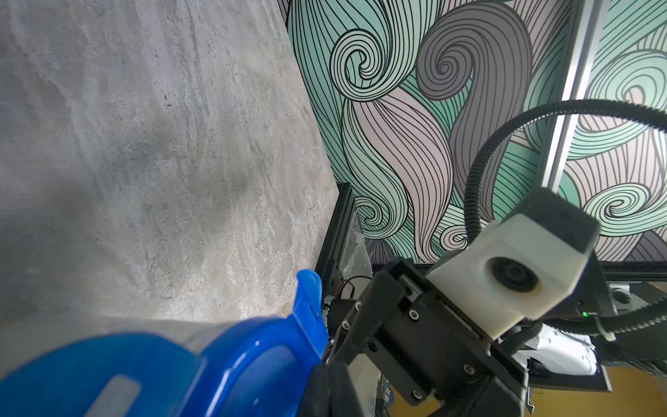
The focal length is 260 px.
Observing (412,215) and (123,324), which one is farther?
(412,215)

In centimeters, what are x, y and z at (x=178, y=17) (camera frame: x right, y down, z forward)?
(-13.0, -14.8, 22.5)

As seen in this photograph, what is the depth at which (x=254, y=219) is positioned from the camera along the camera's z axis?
294mm

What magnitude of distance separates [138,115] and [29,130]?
2.37 inches

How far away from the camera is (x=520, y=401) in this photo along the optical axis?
0.130 m

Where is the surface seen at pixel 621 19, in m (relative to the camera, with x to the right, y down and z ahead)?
(0.414, -0.255, 0.411)

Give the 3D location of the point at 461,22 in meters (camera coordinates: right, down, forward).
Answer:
(0.201, -0.274, 0.442)

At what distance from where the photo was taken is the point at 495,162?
1.845 feet

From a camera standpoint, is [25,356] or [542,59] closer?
[25,356]

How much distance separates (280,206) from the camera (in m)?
0.348

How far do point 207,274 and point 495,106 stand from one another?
540 mm

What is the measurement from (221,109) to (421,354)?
0.260m

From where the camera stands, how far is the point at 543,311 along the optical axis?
0.123 meters

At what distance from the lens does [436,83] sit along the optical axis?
1.633 ft

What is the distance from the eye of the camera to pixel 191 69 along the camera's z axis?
23.2cm

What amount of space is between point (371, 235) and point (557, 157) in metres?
0.417

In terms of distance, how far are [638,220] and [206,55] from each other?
838 millimetres

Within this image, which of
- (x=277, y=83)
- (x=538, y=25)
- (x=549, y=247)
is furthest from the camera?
(x=538, y=25)

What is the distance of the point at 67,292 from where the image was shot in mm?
138

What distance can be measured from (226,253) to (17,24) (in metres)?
0.183

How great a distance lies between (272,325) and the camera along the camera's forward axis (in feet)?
0.319

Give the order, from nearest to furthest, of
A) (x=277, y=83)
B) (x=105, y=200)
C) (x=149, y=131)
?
(x=105, y=200) < (x=149, y=131) < (x=277, y=83)

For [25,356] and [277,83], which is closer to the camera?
[25,356]
